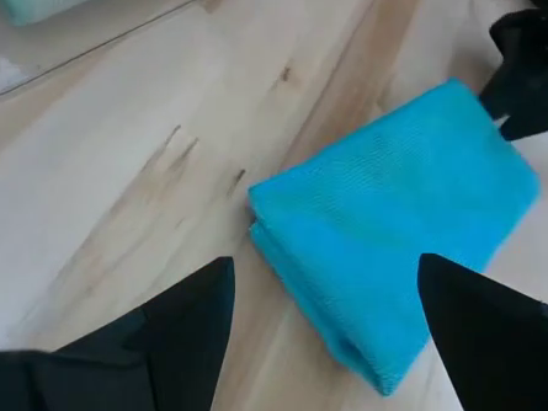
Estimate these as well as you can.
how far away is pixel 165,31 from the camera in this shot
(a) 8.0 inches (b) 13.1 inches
(a)
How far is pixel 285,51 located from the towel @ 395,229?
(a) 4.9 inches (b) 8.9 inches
(a)
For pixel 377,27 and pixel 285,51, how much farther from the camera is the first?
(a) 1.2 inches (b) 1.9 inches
(b)
